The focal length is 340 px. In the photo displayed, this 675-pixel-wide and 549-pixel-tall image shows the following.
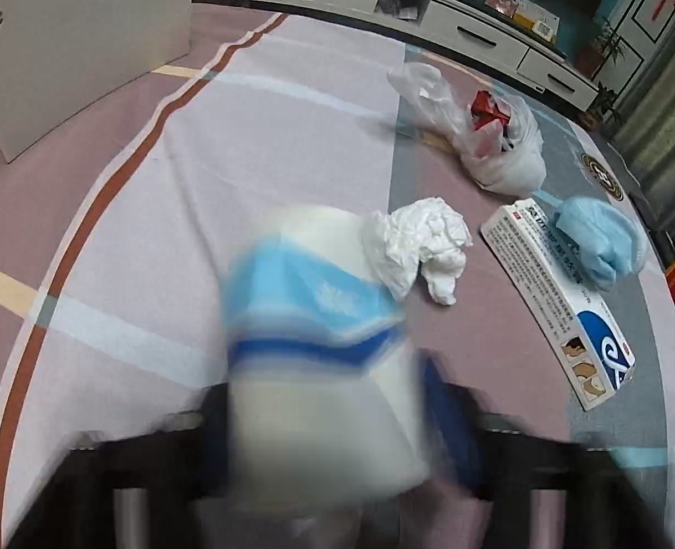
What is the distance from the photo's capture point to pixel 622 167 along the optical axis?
1.698 metres

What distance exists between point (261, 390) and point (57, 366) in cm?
9.1

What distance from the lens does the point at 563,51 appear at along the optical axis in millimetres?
1480

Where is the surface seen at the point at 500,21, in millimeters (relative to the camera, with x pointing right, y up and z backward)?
(843, 1312, -1257)

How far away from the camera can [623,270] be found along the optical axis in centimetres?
15.0

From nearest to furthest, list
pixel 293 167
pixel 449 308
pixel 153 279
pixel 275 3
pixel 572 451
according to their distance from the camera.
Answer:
1. pixel 572 451
2. pixel 153 279
3. pixel 449 308
4. pixel 293 167
5. pixel 275 3

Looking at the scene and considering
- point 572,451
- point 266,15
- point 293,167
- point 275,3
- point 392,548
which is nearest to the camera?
point 572,451

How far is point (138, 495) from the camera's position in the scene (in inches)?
2.03

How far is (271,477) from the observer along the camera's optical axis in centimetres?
8.6

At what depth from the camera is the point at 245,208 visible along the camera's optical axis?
0.162 metres

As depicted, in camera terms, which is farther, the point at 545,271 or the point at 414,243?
the point at 545,271

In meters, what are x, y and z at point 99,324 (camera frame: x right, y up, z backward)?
(-0.098, -0.020, -0.114)

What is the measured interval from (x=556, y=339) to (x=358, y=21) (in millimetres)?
1772

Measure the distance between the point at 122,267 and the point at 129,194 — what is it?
0.143 ft

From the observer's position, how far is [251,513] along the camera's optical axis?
0.307 feet

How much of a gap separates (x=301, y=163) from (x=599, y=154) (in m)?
0.485

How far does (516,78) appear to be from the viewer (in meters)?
1.518

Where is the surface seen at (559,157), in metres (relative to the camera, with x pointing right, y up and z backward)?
(0.250, 0.132, -0.309)

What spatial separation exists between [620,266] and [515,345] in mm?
85

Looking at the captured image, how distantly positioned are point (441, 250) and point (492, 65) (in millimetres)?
1920

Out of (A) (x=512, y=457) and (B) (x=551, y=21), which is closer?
(A) (x=512, y=457)

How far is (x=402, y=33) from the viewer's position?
140.9 centimetres

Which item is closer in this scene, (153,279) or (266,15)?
(153,279)
